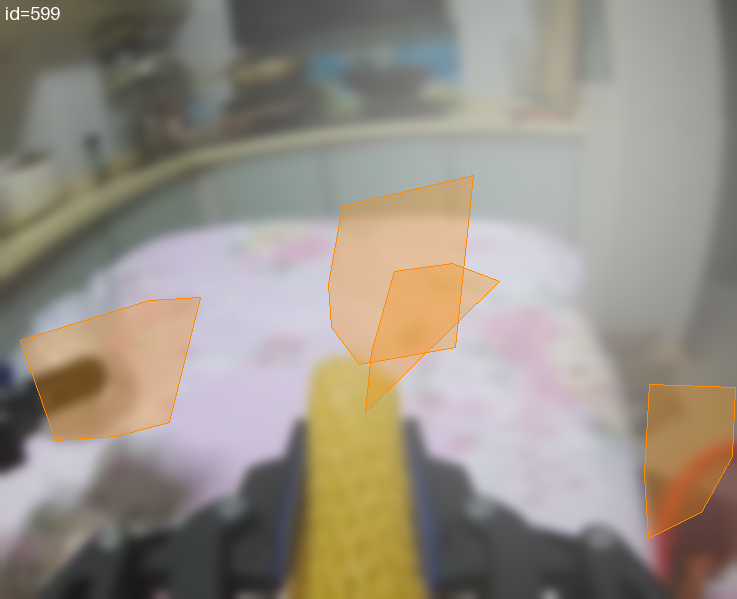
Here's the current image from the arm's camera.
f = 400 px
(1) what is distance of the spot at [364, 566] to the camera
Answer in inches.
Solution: 2.7
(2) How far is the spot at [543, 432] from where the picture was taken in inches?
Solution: 8.6
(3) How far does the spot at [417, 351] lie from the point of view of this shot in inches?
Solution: 12.0
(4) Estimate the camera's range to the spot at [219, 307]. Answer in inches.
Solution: 16.1
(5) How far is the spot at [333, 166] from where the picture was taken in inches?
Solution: 44.4
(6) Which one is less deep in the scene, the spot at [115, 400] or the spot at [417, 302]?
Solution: spot at [115, 400]
